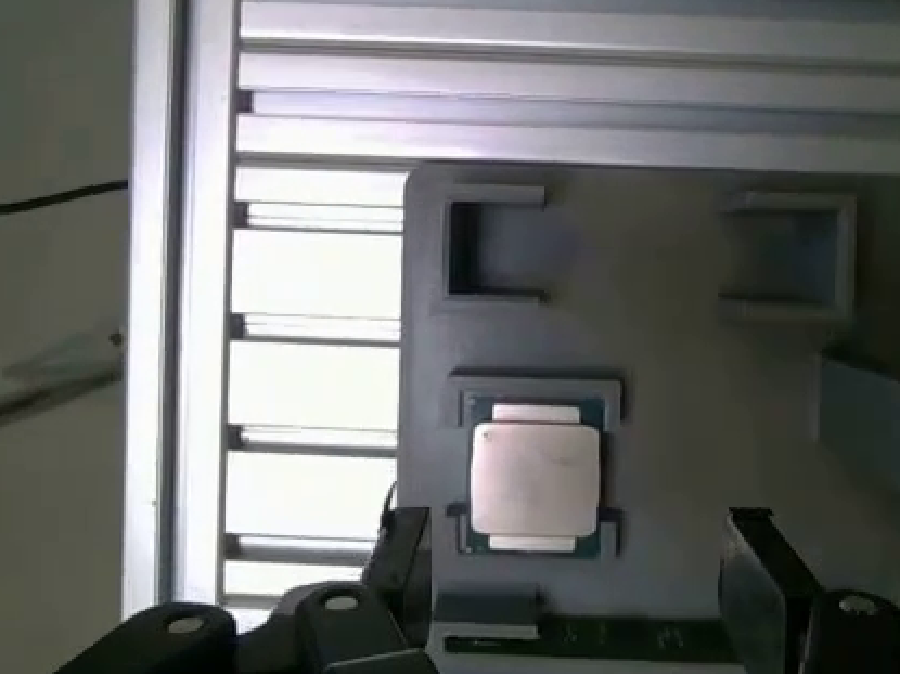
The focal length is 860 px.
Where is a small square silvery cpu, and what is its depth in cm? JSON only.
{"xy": [536, 471], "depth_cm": 28.2}
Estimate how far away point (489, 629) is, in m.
0.276
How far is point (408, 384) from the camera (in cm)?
29.5
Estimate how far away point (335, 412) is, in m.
0.304
